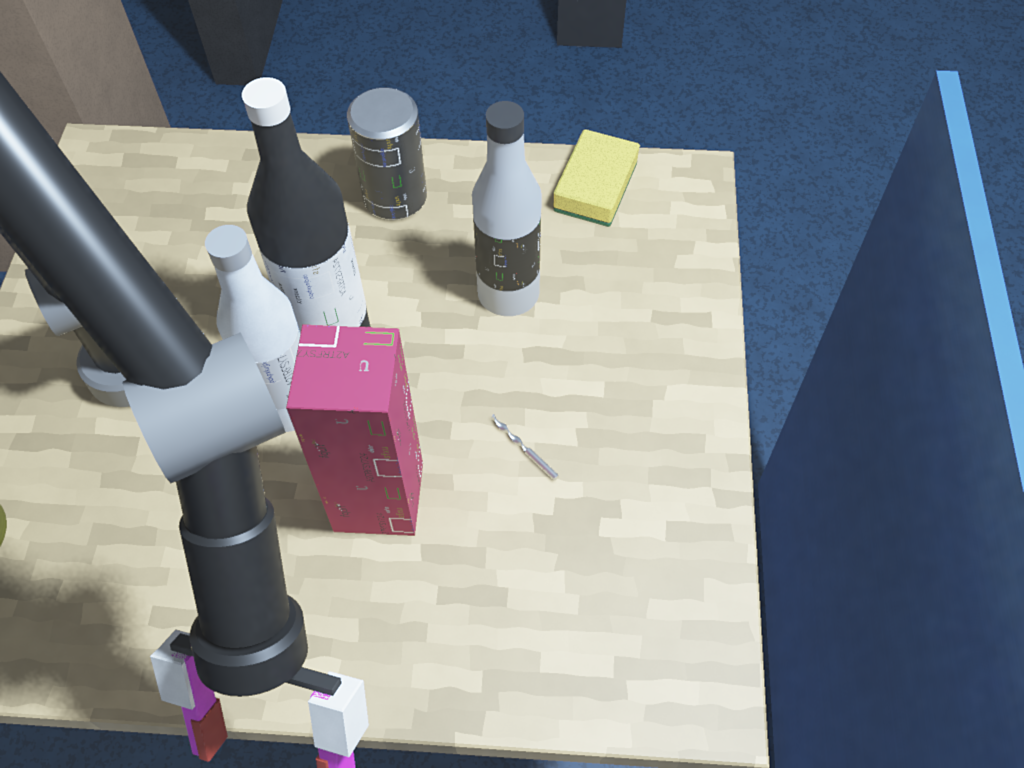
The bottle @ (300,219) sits 80.5 cm from the camera.
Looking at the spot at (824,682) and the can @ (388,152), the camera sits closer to the can @ (388,152).
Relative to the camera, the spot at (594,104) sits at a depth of 226.9 cm.
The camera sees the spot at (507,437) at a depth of 93.1 cm.
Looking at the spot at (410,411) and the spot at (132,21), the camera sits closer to the spot at (410,411).
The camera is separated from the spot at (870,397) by 117.3 cm.
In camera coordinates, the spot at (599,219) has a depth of 105.0 cm.
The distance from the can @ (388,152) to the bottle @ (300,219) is 20.1 cm.
